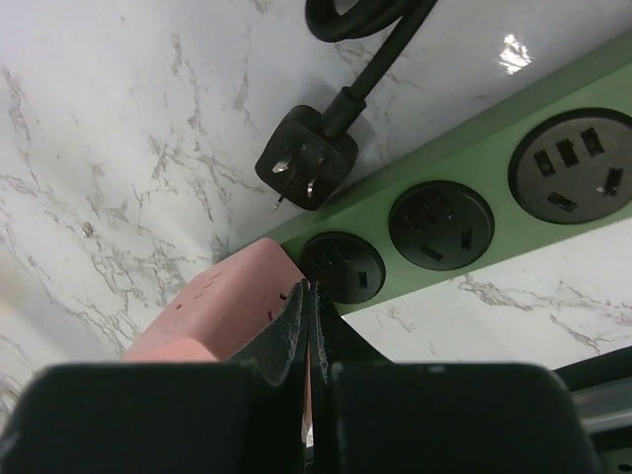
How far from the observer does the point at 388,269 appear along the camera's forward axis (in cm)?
16.0

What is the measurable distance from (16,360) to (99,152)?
0.307m

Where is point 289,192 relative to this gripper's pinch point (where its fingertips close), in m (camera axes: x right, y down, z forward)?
(-0.008, -0.040, 0.010)

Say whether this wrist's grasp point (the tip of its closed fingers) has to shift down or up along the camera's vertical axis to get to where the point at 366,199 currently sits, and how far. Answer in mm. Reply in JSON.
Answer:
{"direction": "up", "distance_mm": 35}

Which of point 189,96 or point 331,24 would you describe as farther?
point 189,96

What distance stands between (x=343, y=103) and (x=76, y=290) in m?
0.258

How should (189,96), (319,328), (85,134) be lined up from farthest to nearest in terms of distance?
(85,134)
(189,96)
(319,328)

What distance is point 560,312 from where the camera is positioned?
178 millimetres

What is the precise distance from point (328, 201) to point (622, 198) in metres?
0.107

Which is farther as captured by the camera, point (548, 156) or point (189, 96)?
point (189, 96)

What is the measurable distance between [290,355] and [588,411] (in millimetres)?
206

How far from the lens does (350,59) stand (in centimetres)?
15.0

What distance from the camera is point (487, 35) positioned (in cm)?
13.3

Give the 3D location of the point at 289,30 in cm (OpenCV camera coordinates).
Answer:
(-1.0, -8.2, 15.2)

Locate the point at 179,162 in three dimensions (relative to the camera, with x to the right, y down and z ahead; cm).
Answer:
(-7.0, -3.9, 20.1)

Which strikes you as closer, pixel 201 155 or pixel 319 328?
pixel 319 328

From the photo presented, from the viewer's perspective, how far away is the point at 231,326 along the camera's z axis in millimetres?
128

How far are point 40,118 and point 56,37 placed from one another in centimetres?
5.1

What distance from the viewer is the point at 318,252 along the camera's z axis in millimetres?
163

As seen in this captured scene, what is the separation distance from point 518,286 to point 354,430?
17.3 centimetres

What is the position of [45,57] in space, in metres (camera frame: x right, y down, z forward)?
(-0.136, -0.091, 0.193)

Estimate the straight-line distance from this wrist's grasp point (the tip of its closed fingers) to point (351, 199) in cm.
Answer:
4.1

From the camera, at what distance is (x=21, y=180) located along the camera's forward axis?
246mm

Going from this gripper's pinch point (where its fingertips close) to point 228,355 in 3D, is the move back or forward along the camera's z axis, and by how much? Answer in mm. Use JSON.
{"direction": "back", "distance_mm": 27}

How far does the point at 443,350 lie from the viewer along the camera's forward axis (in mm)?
211

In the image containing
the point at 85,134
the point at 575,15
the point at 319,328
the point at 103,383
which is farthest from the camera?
the point at 85,134

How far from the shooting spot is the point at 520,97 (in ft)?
0.430
